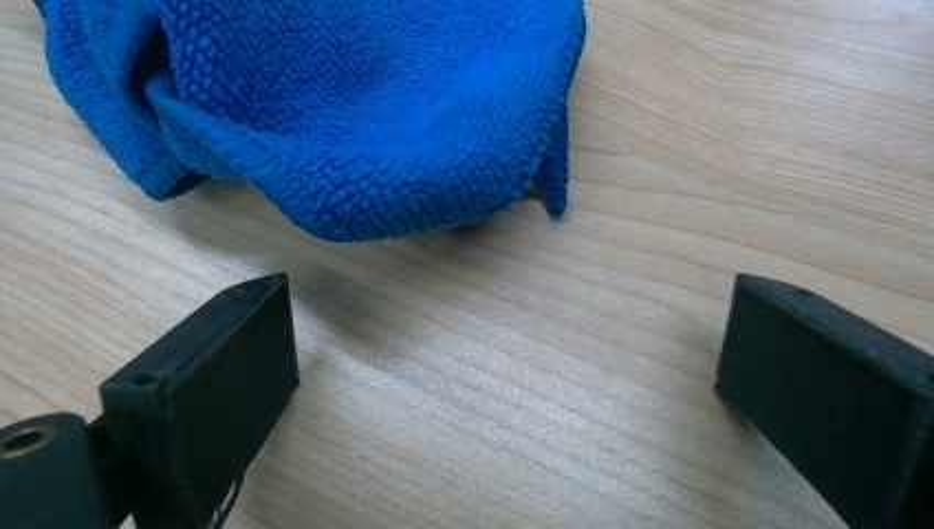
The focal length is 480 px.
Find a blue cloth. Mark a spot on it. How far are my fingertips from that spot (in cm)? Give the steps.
Where the fingertips would meet: pixel (503, 292), depth ~ 11.2 cm
Blue cloth: pixel (377, 106), depth ~ 10.8 cm
Forward = object depth - fingertip depth = 10.8 - 11.2 = -0.4 cm
Right of the fingertips ~ -2.9 cm
Down from the fingertips ~ -4.2 cm
Distance = sqrt(forward**2 + right**2 + down**2) = sqrt((-0.4)**2 + (-2.9)**2 + (-4.2)**2) = 5.1 cm
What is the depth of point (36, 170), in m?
0.124
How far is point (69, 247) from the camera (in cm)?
11.3
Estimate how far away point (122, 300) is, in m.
0.107
